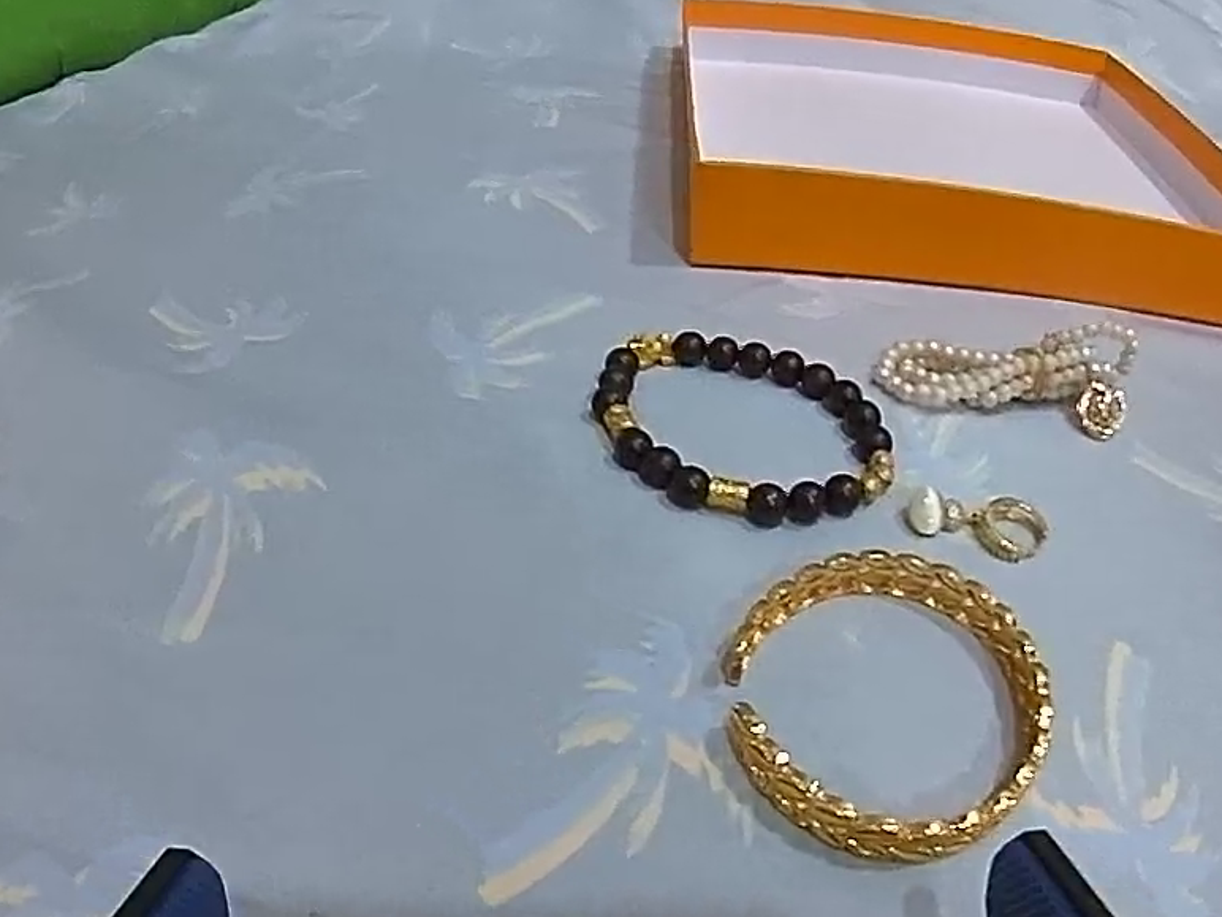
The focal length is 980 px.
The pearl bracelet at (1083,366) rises 1.8 cm from the bed.
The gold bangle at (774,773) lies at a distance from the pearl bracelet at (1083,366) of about 14.1 cm.
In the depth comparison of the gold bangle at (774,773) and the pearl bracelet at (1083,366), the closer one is the gold bangle.
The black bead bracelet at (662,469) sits 19.6 cm from the camera.
